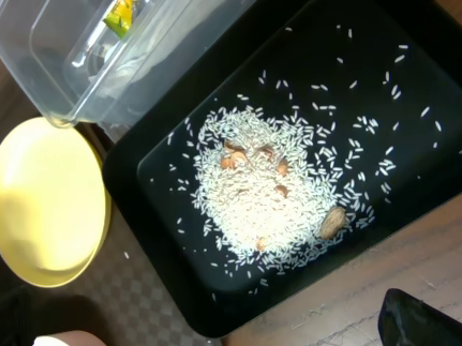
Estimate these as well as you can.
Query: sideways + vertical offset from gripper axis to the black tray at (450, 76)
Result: right by 16.8cm, up by 4.5cm
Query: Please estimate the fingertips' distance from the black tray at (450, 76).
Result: 24.7cm
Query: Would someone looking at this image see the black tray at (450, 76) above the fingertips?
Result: yes
